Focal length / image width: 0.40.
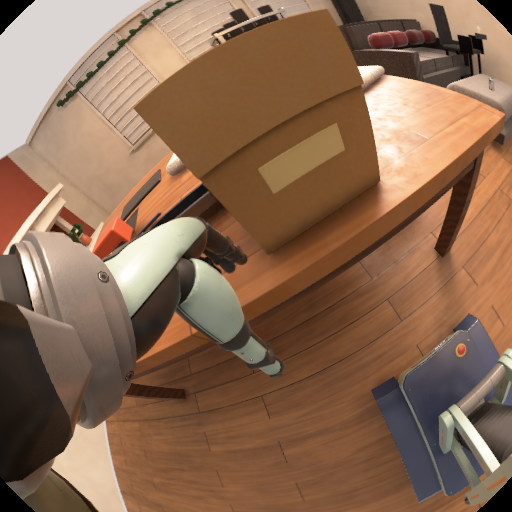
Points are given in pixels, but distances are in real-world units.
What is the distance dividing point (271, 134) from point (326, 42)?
125 mm

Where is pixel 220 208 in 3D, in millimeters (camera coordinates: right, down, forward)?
(-79, -106, 442)

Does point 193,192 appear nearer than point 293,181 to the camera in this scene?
No

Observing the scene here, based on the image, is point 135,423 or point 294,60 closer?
point 294,60

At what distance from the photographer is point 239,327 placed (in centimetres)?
10.3

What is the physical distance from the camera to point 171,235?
9.1cm

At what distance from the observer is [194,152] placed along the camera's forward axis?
0.554 feet

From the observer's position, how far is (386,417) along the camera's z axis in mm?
456

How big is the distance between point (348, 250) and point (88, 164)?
13.472 feet

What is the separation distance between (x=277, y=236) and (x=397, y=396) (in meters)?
0.74

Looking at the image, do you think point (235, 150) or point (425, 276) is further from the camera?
point (425, 276)

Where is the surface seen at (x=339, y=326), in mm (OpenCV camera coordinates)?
(390, 329, 858)

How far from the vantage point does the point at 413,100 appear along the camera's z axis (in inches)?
12.57

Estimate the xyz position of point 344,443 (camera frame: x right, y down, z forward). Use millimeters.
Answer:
(378, 801, 546)

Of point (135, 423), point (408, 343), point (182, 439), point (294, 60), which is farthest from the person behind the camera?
point (135, 423)

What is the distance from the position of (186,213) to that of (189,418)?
124.7 cm

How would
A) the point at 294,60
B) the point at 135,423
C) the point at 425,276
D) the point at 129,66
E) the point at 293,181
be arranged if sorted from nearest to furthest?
the point at 294,60 → the point at 293,181 → the point at 425,276 → the point at 135,423 → the point at 129,66

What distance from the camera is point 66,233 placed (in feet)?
6.70

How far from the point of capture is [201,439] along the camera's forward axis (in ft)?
2.71

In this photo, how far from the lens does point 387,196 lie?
24.9cm

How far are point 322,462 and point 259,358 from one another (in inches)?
38.70

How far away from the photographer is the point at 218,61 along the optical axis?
0.381 ft

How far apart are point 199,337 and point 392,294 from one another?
87.5 centimetres
